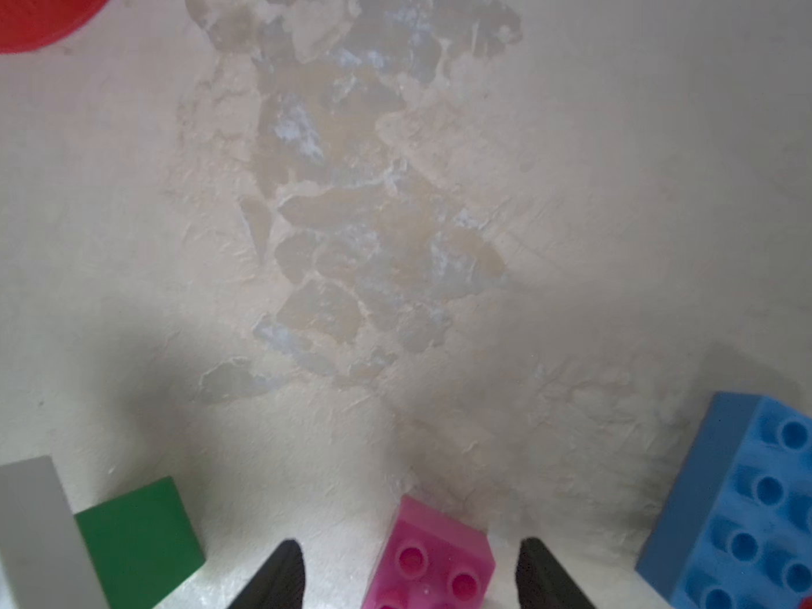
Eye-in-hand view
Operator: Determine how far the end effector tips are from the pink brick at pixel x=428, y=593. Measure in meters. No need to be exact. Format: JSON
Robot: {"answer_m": 0.03}
